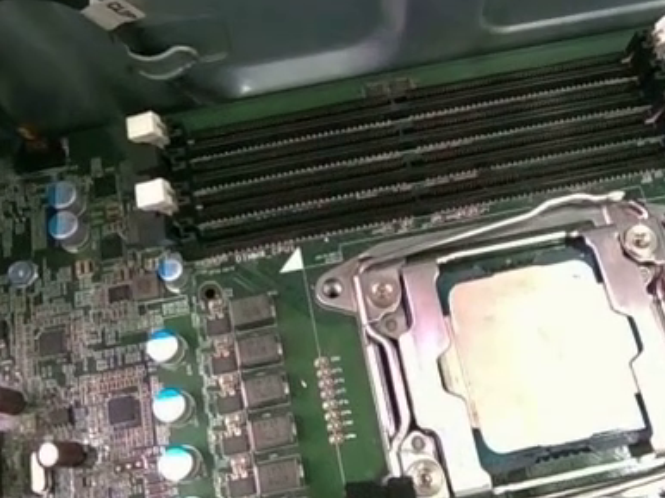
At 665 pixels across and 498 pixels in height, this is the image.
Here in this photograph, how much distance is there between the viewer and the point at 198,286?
18.4cm

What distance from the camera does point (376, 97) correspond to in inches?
7.75

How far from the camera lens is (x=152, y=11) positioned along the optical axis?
0.168 m

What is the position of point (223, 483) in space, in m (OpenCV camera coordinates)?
(-0.027, 0.057, 0.167)

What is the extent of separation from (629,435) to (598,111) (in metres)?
0.090

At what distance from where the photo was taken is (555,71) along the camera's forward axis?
0.197 m

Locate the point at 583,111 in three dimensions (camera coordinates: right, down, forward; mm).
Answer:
(72, -39, 194)

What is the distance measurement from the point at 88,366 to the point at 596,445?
0.421 feet

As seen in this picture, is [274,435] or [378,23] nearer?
[274,435]

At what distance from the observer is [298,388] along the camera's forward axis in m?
0.174

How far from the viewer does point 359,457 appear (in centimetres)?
16.8

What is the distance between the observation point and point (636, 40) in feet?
0.623

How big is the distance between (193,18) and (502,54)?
9.1cm

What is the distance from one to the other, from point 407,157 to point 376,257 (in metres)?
0.031

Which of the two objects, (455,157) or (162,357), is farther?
(455,157)

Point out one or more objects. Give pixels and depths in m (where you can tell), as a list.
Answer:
- thin wire lever (483,228)
- cpu cover (435,366): 0.169 m

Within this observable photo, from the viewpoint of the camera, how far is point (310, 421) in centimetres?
17.2
